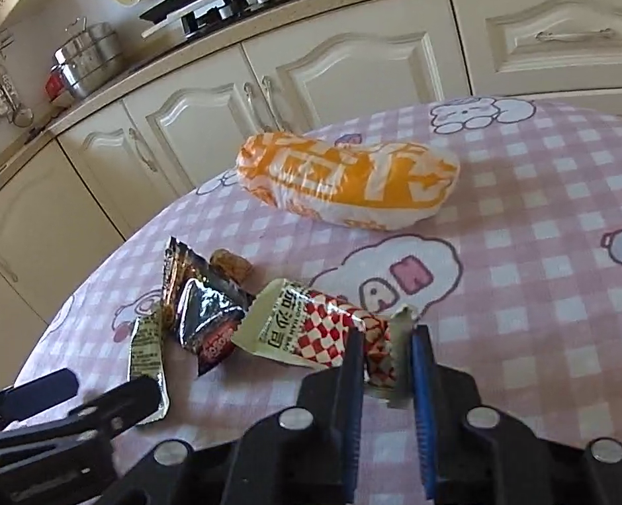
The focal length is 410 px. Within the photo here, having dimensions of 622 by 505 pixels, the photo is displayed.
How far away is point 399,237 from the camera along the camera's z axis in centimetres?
20.9

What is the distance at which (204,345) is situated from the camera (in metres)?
0.19

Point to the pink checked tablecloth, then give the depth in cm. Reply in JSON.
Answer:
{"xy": [611, 325], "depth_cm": 12.4}

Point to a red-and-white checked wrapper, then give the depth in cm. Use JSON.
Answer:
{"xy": [313, 335], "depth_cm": 14.5}

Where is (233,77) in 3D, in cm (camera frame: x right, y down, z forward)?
(-17.4, -36.2, 79.3)

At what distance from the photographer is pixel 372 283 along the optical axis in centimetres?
19.5

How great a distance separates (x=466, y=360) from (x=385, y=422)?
0.129 ft

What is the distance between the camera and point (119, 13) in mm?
1349

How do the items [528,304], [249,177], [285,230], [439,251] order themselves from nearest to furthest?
[528,304] < [439,251] < [249,177] < [285,230]

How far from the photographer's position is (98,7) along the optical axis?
53.16 inches

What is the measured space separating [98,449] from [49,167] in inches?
51.74

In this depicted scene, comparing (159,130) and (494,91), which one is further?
(159,130)

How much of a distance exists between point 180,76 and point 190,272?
77.1 cm

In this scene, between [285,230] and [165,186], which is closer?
[285,230]

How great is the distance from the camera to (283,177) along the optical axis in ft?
0.72

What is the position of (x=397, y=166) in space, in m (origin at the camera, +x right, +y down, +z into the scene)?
(0.042, -0.042, 0.193)

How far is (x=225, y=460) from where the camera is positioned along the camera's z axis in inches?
2.97

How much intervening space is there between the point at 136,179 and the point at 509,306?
3.887 ft

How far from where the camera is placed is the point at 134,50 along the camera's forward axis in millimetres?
1460
